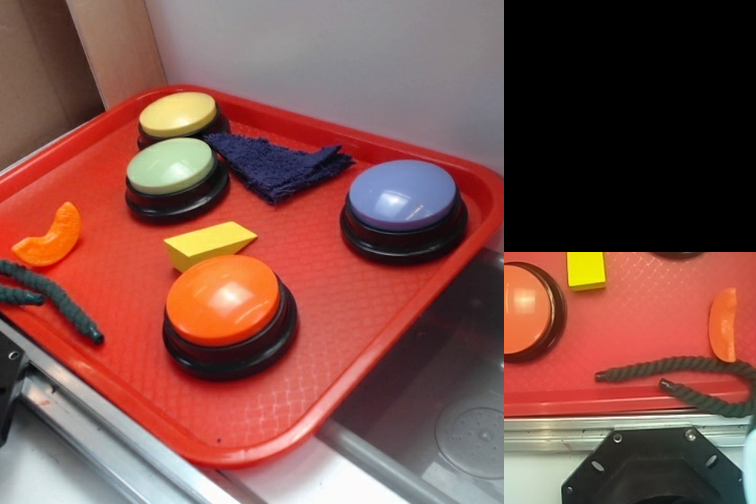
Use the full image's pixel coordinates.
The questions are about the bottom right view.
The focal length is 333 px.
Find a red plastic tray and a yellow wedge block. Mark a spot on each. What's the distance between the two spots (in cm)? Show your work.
Red plastic tray: pixel (620, 389), depth ≈ 27.8 cm
Yellow wedge block: pixel (584, 254), depth ≈ 27.4 cm
Gap across the image ≈ 11.6 cm
Depth gap = 27.8 - 27.4 = 0.4 cm
Total distance = √(gap across the image² + depth gap²) = √(11.6² + 0.4²) = 11.6 cm
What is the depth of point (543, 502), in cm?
27.6
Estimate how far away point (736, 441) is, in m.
0.27
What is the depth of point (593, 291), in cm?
28.5
